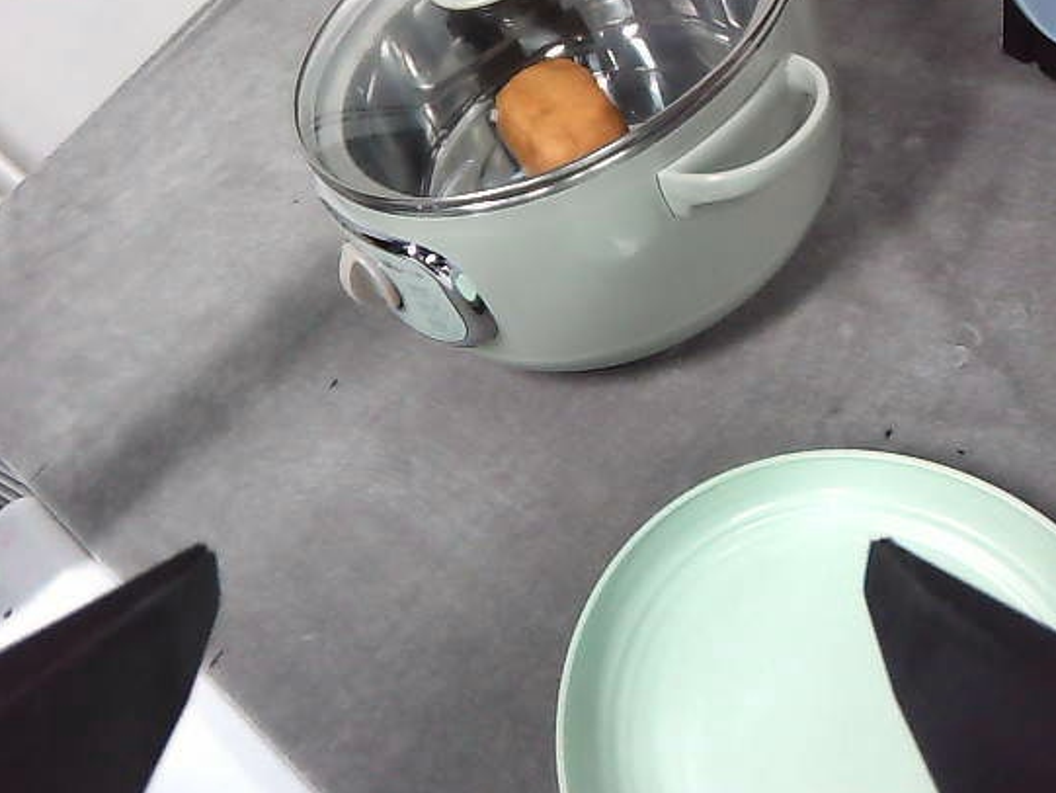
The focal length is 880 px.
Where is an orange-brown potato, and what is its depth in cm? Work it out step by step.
Pixel: (557, 116)
Opposite edges: (502, 138), (599, 89)
Apparent size = √((599 − 502)² + (138 − 89)²) = 109 px
True size ≈ 5.5 cm
Distance = focal length × true size ÷ apparent size = 880 × 5.5 ÷ 109 = 44.4 cm
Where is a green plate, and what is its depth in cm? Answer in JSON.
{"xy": [727, 702], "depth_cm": 32.8}
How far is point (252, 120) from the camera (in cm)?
71.0
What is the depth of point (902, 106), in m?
0.464
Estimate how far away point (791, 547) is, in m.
0.348
